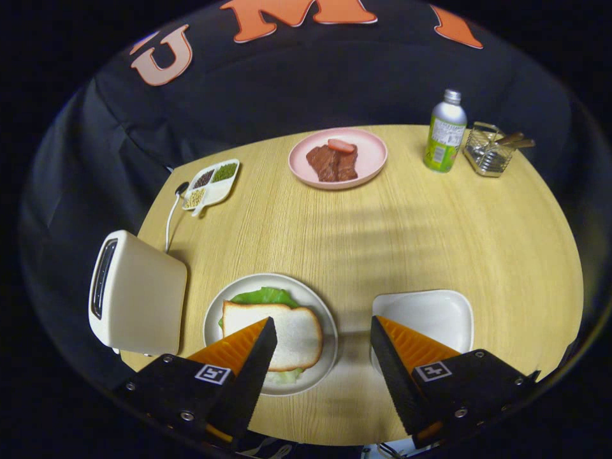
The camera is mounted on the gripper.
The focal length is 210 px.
I want the one farther from the camera, the spot at (157, 193) or the spot at (475, 153). the spot at (157, 193)
Now find how far the spot at (227, 342) is from the spot at (315, 221). A rough figure will do. approximately 28 cm
If I'm looking through this camera, how far away is the spot at (406, 244)? A rough figure will do. approximately 29 cm
Taking the spot at (227, 342) as the reference, how far behind it is the spot at (356, 123) in depth? A rough figure will do. approximately 44 cm
The spot at (315, 221) is less than 80 cm from camera, true? yep
What is the depth value of the spot at (273, 218)? A rough figure will do. approximately 38 cm
How much is the distance from the spot at (273, 218) to the spot at (356, 123)? A rough figure will do. approximately 43 cm
